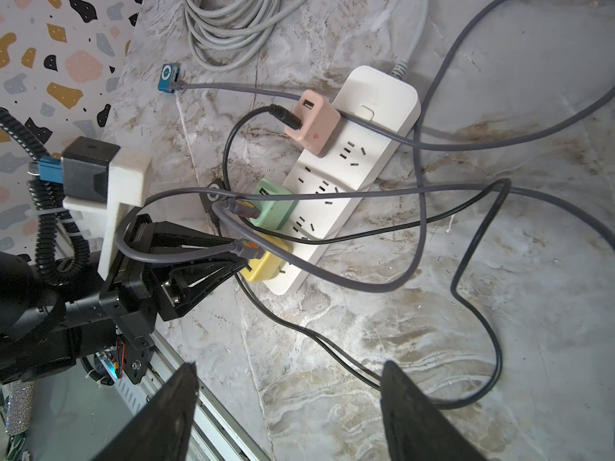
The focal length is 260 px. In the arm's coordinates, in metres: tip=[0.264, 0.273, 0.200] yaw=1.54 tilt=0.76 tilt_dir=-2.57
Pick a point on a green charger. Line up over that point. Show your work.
Green charger: pixel (273, 204)
Spot straight below the gripper: (378, 309)
Error right in the image ~ -0.076 m
Error up in the image ~ 0.091 m
Image right, in the arm's axes = (cos(yaw), sin(yaw)) = (cos(1.54), sin(1.54)) = (0.031, 1.000)
Image up, in the arm's axes = (-sin(yaw), cos(yaw)) = (-1.000, 0.031)
Move = error right * image right + error up * image up = -0.076 * (0.031, 1.000) + 0.091 * (-1.000, 0.031) = (-0.093, -0.073) m
Goal = tip + move = (0.264, 0.273) + (-0.093, -0.073) = (0.171, 0.200) m
Length of the move = sqrt((-0.093)**2 + (-0.073)**2) = 0.118 m
Lined up already (within 0.02 m)? 0.118 >= 0.02, so no
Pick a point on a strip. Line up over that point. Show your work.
Strip: pixel (375, 91)
Spot straight below the gripper: (378, 309)
Error right in the image ~ 0.012 m
Error up in the image ~ 0.189 m
Image right, in the arm's axes = (cos(yaw), sin(yaw)) = (cos(1.54), sin(1.54)) = (0.031, 1.000)
Image up, in the arm's axes = (-sin(yaw), cos(yaw)) = (-1.000, 0.031)
Move = error right * image right + error up * image up = 0.012 * (0.031, 1.000) + 0.189 * (-1.000, 0.031) = (-0.189, 0.018) m
Goal = tip + move = (0.264, 0.273) + (-0.189, 0.018) = (0.075, 0.291) m
Length of the move = sqrt((-0.189)**2 + 0.018**2) = 0.190 m
Lined up already (within 0.02 m)? 0.190 >= 0.02, so no
